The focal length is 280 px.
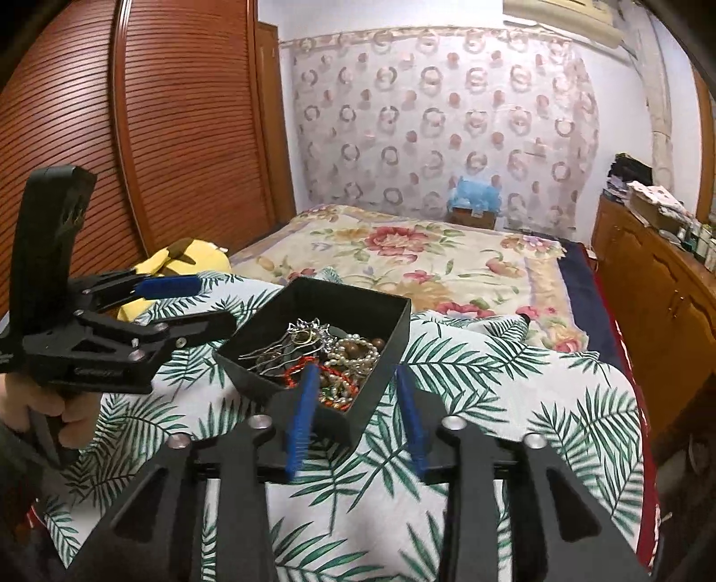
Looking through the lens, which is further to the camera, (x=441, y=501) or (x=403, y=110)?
(x=403, y=110)

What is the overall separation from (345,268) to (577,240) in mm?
1815

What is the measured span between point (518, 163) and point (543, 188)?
0.821 ft

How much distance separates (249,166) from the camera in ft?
3.688

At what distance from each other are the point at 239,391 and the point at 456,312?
63.1 cm

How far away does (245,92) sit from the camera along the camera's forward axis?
3.049 ft

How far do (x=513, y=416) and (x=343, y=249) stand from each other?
0.997 meters

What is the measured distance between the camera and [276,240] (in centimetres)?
112.3

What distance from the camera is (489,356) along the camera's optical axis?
24.6 cm

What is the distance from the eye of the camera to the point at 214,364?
0.891 ft

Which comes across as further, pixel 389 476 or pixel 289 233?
pixel 289 233

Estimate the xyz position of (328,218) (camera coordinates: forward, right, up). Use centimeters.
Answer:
(134.3, -14.4, 42.2)

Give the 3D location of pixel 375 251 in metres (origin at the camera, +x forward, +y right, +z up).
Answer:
(1.091, 0.074, 0.200)

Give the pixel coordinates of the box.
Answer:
[389,327]

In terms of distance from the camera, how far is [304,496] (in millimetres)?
159

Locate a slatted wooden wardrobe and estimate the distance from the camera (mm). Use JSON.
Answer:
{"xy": [179, 126], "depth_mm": 707}

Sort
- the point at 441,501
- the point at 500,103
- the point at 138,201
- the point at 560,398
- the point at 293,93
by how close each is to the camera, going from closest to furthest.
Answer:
1. the point at 441,501
2. the point at 560,398
3. the point at 138,201
4. the point at 500,103
5. the point at 293,93

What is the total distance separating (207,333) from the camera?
0.138 m

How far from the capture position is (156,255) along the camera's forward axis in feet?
1.996
